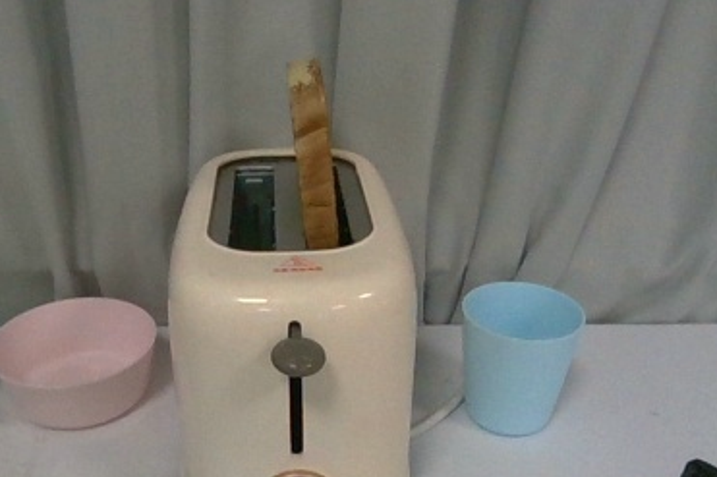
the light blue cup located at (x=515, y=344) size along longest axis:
4 inches
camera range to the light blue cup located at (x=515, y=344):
18 inches
